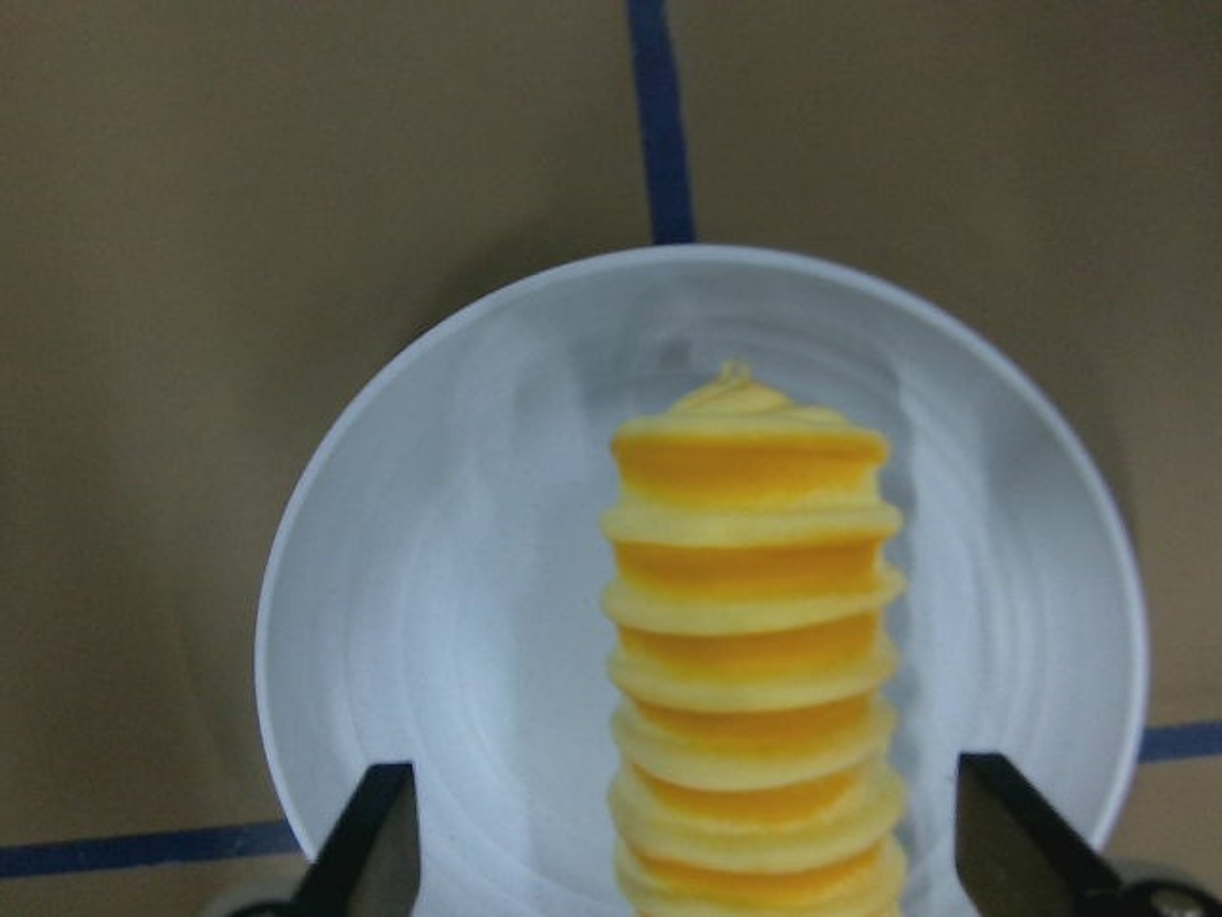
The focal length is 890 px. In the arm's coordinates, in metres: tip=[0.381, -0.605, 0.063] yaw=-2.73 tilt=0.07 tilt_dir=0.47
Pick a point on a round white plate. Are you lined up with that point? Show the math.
Round white plate: pixel (434, 631)
Going straight down, the gripper lands at: (679, 729)
Gap right in the image ~ -0.062 m
Gap up in the image ~ 0.008 m
Image right, in the arm's axes = (cos(yaw), sin(yaw)) = (cos(-2.73), sin(-2.73)) = (-0.916, -0.400)
Image up, in the arm's axes = (-sin(yaw), cos(yaw)) = (0.400, -0.916)
Move = gap right * image right + gap up * image up = -0.062 * (-0.916, -0.400) + 0.008 * (0.400, -0.916) = (0.060, 0.017) m
Target = tip + move = (0.381, -0.605) + (0.060, 0.017) = (0.441, -0.588) m
Length of the move = sqrt(0.060**2 + 0.017**2) = 0.062 m
Lined up (within 0.02 m)? 0.062 >= 0.02, so no
